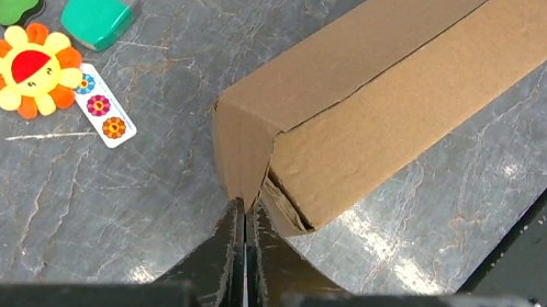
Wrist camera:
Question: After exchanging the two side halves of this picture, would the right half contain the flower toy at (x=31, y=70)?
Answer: Yes.

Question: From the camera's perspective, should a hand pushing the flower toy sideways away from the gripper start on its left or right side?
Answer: Right.

